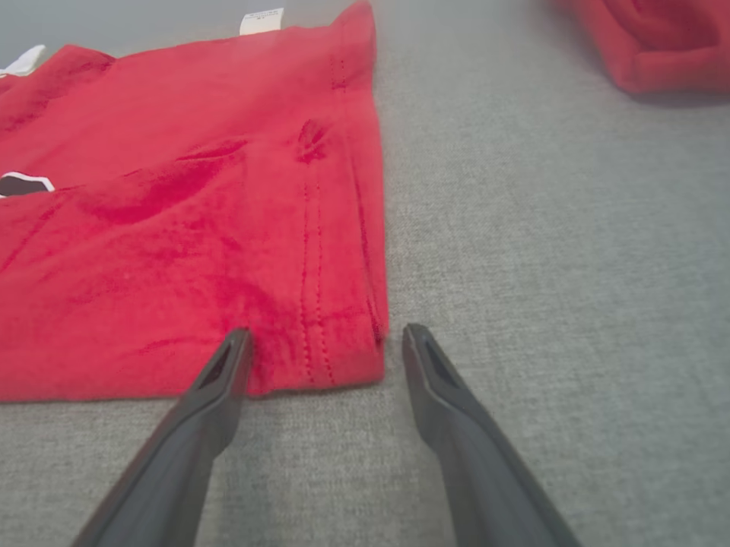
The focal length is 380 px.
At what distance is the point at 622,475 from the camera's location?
8.6 cm

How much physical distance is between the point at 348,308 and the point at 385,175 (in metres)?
0.06

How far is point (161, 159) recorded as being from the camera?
15.4cm

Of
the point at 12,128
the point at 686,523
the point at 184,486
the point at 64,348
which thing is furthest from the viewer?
the point at 12,128

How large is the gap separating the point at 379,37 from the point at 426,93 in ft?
0.24

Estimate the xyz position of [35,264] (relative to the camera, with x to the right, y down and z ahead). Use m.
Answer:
(-0.115, -0.004, 0.119)

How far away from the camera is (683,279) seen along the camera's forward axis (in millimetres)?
114

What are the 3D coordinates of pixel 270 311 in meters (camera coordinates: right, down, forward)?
(-0.027, 0.011, 0.104)

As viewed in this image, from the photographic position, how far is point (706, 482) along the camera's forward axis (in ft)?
0.28

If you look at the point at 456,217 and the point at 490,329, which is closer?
the point at 490,329

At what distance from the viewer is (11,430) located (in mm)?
93

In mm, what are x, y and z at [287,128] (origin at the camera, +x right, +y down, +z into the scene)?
(-33, -61, 161)

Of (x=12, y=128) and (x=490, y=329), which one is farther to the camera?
(x=12, y=128)

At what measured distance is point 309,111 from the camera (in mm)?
167

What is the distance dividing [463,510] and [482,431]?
0.048 ft

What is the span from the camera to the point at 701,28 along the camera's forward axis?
150mm

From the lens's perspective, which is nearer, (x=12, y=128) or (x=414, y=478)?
(x=414, y=478)

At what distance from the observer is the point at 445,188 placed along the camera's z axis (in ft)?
0.45

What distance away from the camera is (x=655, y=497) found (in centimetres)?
8.4

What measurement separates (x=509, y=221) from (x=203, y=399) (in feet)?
0.35

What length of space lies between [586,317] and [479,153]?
0.07 m

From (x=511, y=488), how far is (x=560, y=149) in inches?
5.02

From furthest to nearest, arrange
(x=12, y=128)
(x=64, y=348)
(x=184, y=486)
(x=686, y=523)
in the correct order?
(x=12, y=128) → (x=64, y=348) → (x=686, y=523) → (x=184, y=486)
